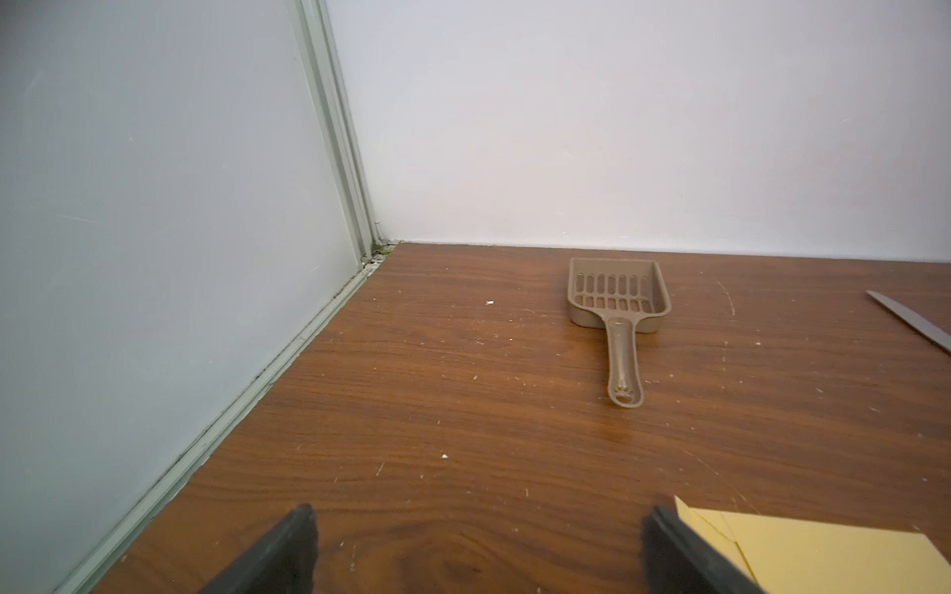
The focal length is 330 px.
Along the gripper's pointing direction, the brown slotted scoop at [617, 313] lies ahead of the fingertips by 20.2 cm.
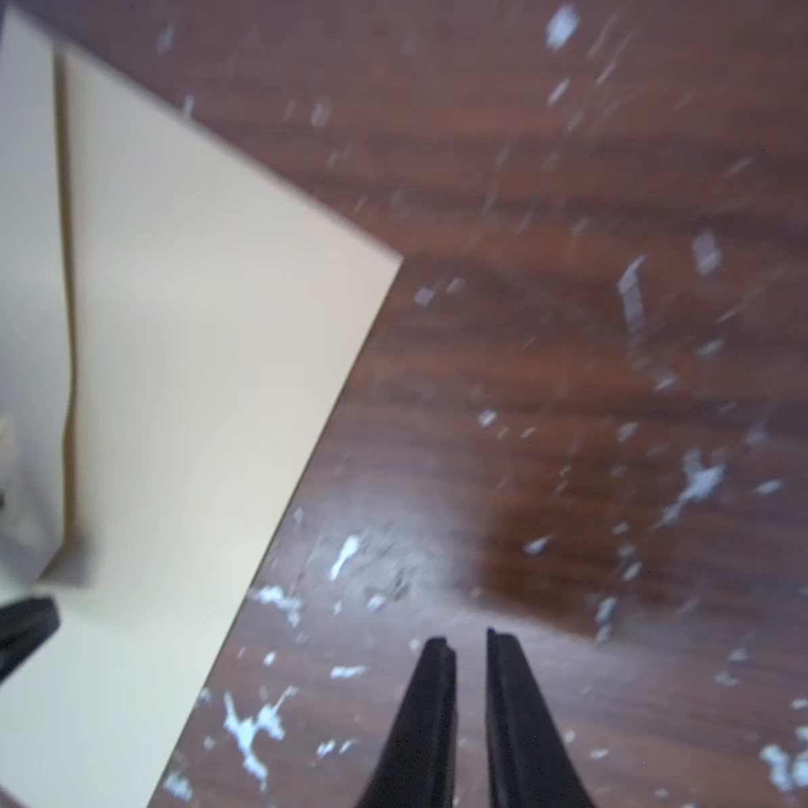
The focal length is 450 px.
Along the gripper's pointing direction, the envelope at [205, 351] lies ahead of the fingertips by 6.2 cm.
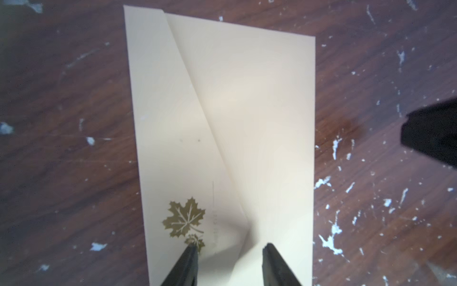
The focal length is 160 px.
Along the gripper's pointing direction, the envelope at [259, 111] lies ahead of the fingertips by 3.5 cm.
